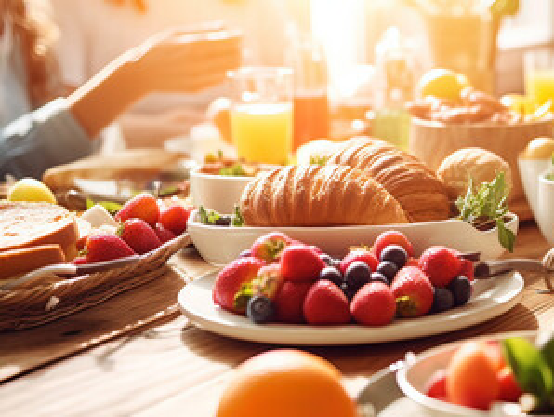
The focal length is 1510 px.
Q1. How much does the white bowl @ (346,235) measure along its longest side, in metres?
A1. Best guess, 0.26 metres.

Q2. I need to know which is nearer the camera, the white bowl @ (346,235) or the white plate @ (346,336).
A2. Should be the white plate.

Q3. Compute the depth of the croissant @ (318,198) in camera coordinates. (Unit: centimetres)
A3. It's 120 centimetres away.

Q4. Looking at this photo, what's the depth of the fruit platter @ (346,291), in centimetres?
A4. The fruit platter @ (346,291) sits about 106 centimetres away.

